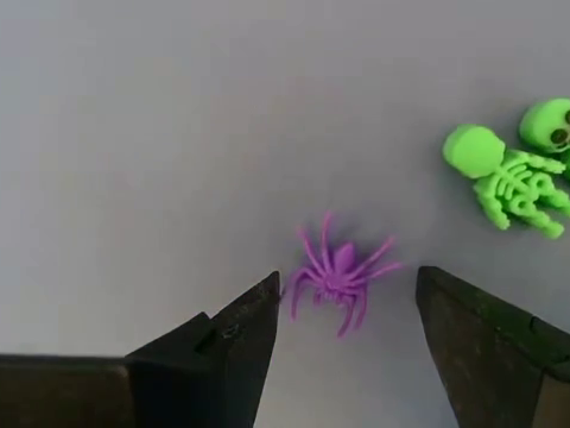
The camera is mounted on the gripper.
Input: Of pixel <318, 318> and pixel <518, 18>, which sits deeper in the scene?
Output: pixel <318, 318>
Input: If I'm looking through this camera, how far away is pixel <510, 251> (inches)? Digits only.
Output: 4.0
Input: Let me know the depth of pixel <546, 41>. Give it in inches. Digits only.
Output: 3.5
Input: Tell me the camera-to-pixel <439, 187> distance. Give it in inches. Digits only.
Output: 3.9
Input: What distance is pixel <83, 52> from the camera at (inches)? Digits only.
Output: 4.2
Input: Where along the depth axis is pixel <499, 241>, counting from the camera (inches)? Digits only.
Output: 4.0
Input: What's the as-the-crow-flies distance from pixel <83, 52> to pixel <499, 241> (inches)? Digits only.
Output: 4.9
